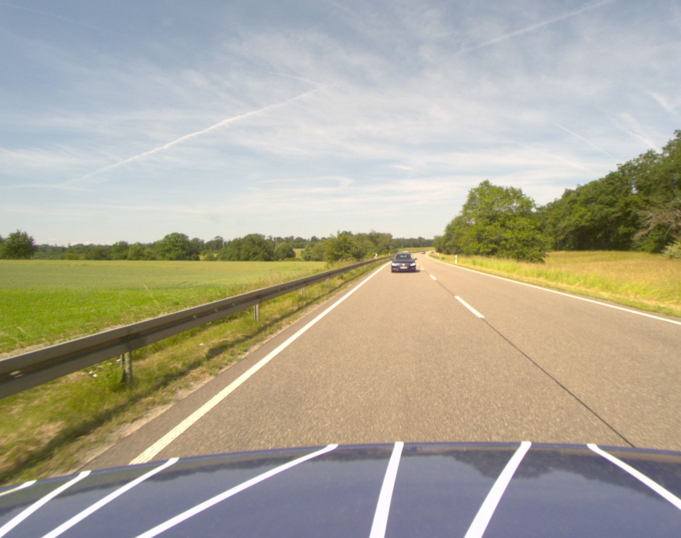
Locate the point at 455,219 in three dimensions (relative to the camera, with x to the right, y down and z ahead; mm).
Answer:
(20511, -8544, 62510)

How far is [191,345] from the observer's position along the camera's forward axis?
8355 millimetres

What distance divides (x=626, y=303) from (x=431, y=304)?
5.79m

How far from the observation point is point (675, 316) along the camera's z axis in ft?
24.7

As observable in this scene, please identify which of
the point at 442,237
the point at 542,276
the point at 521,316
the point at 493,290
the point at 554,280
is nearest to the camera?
the point at 521,316

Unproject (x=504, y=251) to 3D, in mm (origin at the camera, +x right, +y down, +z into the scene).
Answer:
(25121, -2589, 53228)

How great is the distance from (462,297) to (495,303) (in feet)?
6.07

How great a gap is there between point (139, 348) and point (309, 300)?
8.13 meters

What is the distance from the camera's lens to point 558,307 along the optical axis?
971 cm

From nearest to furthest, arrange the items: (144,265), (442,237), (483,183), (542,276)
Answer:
(542,276) < (483,183) < (442,237) < (144,265)

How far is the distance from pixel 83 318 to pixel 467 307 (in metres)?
22.1

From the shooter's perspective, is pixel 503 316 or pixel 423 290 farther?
pixel 423 290

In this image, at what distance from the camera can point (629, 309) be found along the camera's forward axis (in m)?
8.91

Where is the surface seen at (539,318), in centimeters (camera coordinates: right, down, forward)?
(478, 118, 830)

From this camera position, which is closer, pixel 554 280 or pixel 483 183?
pixel 554 280

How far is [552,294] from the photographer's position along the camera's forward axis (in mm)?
12798

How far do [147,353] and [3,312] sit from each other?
29318mm

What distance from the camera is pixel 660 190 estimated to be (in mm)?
55186

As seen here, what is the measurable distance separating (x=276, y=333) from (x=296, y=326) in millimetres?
960

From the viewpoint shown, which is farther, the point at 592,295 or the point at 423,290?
the point at 423,290

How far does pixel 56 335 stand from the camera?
20.0 meters

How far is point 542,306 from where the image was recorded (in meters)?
9.91

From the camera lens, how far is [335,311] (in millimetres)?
10986
